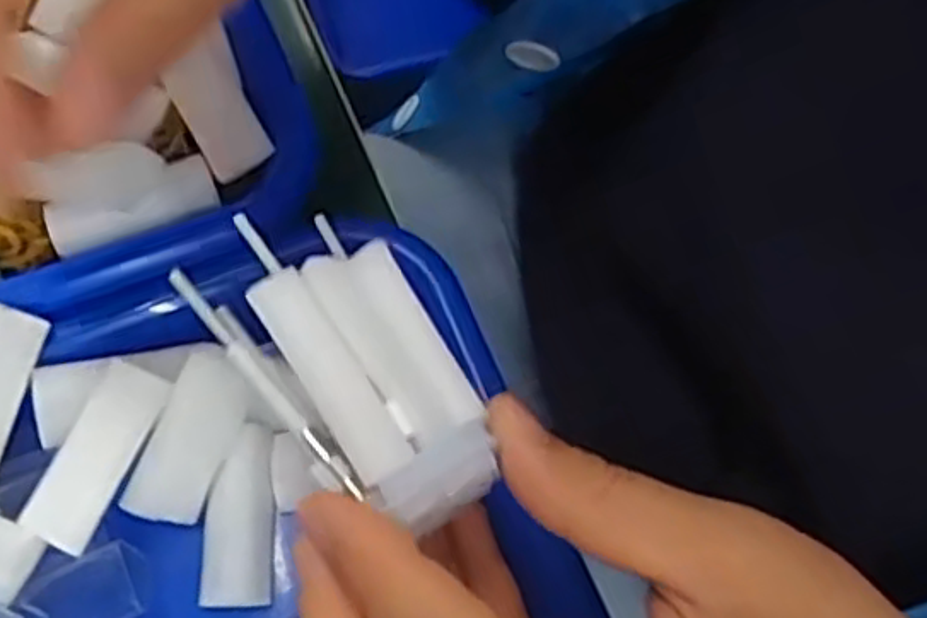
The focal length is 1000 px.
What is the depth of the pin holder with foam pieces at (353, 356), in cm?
19.6
